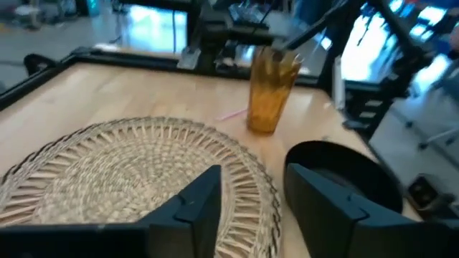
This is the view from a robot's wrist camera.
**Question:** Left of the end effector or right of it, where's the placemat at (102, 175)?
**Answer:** Left

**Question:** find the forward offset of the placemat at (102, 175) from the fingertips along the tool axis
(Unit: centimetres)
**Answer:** Roughly 19.7 cm

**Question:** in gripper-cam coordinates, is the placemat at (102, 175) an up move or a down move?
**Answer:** Down

